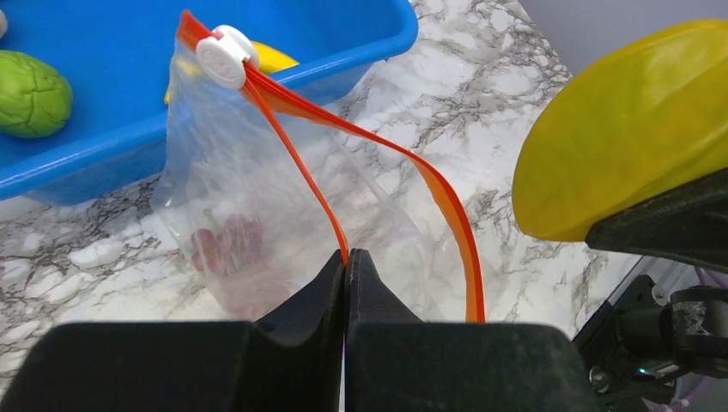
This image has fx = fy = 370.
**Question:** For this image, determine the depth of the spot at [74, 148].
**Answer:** ~22.8 centimeters.

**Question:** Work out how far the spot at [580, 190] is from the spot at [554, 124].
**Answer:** ~2.7 centimeters.

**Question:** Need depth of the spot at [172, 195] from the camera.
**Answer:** ~34.9 centimeters.

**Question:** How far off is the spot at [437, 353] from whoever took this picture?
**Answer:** ~3.2 centimeters.

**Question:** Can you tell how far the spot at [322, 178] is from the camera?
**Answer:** ~41.7 centimeters.

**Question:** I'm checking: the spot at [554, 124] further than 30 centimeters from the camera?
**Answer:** No.

